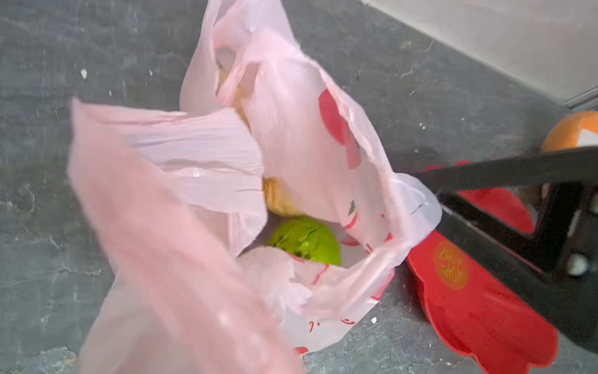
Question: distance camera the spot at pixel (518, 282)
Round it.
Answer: 13 centimeters

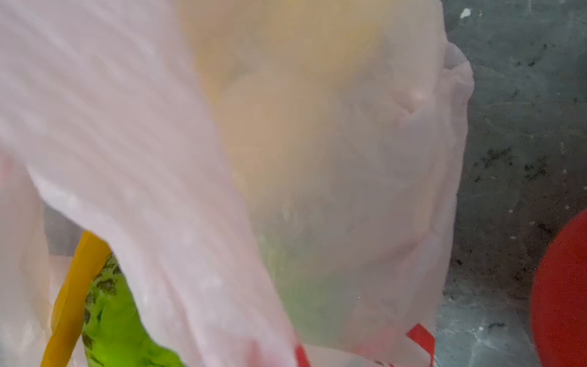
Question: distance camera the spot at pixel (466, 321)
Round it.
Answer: 20 centimeters

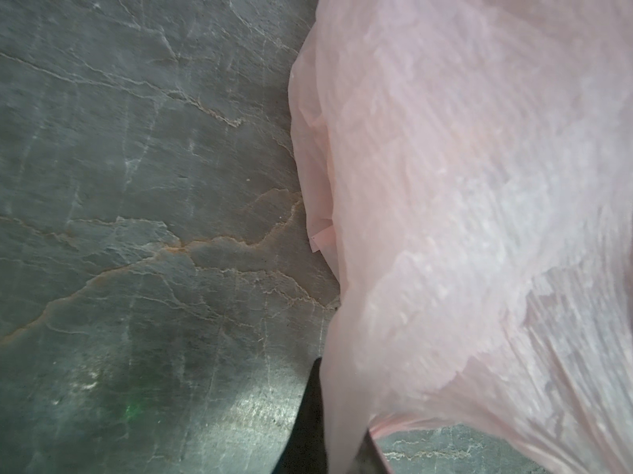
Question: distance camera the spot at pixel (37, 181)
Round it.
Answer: 11 centimeters

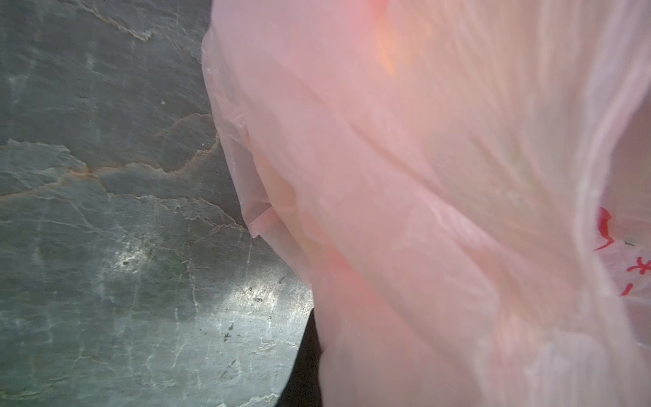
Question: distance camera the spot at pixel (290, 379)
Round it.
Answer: 7 centimeters

